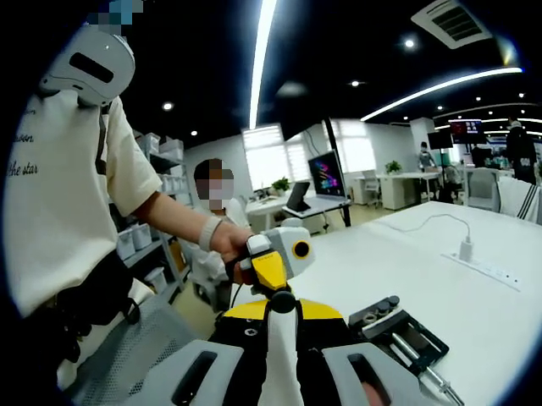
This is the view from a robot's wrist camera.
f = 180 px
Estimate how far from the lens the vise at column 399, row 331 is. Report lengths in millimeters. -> 174 millimeters.
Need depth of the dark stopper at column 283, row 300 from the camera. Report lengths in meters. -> 0.118 meters.
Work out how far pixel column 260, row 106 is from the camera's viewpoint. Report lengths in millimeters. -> 3236 millimeters.
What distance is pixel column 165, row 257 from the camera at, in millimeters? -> 1688 millimeters.
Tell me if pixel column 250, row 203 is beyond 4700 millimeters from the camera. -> No.
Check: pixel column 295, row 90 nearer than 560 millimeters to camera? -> No.
